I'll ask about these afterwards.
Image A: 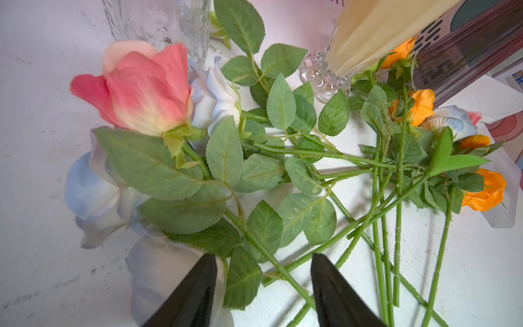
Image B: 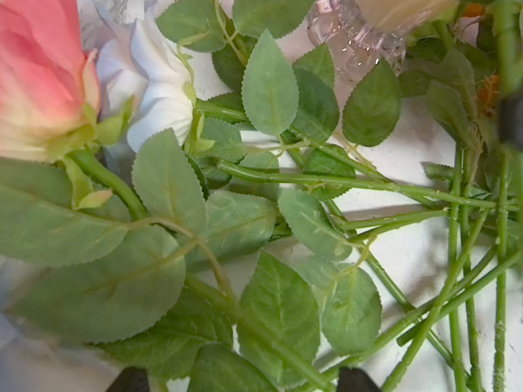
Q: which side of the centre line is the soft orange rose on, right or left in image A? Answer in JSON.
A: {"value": "right"}
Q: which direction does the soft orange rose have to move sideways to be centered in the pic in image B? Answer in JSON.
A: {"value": "right"}
